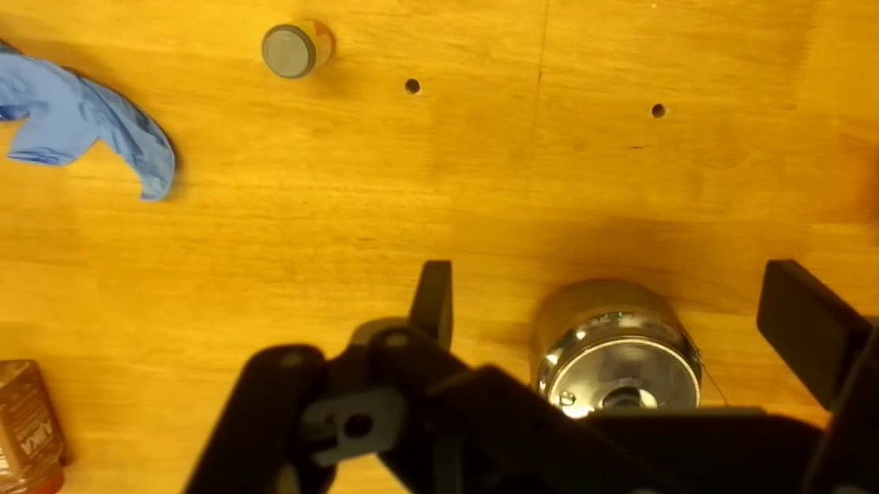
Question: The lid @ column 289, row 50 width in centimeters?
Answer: 2.7 centimetres

